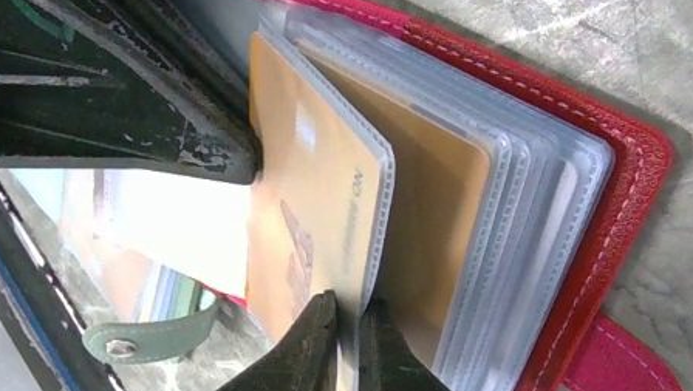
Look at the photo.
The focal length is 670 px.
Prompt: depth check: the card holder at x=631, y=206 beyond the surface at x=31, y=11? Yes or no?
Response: no

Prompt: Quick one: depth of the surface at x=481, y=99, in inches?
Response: 4.9

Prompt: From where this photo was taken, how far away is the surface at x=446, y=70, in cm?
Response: 13.3

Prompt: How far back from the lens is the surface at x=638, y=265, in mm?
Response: 124

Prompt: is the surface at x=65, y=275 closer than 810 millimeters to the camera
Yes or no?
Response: yes

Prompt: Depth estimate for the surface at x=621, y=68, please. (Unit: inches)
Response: 4.5

